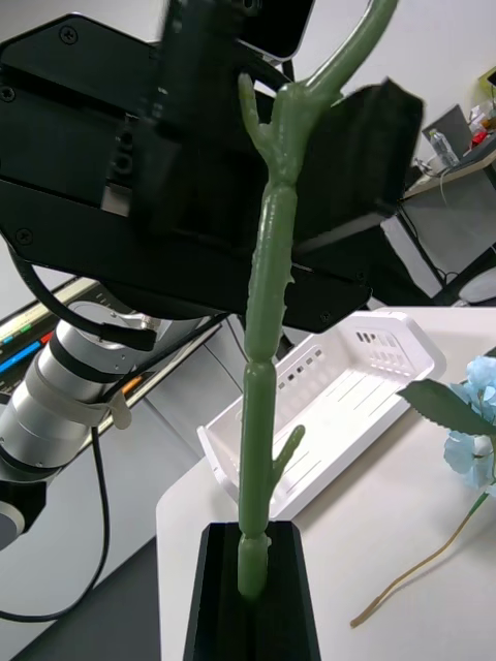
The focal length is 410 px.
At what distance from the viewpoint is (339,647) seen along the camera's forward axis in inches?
14.97

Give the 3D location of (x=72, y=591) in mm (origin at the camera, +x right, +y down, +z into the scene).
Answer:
(-968, 1481, 2289)

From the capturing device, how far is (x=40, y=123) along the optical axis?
0.107 metres

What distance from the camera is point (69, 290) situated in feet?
5.888

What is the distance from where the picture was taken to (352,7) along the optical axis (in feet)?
6.715

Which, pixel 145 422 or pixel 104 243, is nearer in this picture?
pixel 104 243

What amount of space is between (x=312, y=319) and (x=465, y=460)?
38.3cm

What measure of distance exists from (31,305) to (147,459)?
1032mm

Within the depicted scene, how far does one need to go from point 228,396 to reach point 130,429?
0.559m

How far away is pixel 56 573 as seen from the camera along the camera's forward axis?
2.248 m

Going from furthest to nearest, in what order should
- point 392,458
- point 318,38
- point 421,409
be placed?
point 318,38 → point 392,458 → point 421,409

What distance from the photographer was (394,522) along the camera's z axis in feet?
1.497

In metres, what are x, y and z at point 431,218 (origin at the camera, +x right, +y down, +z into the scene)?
(1.124, -0.677, 2.405)

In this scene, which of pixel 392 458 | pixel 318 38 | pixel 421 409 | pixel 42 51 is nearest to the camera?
pixel 42 51

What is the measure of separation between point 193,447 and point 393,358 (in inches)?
70.01

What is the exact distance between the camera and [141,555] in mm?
2332

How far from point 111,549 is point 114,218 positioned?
2631mm

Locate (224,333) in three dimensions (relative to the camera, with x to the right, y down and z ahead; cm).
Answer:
(-9.8, 0.6, 221.6)

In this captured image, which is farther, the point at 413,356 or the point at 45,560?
the point at 45,560

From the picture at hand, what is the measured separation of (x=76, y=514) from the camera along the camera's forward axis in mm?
2213

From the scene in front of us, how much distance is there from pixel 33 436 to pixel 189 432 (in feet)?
6.589

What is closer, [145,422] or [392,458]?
[392,458]

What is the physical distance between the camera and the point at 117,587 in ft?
7.202
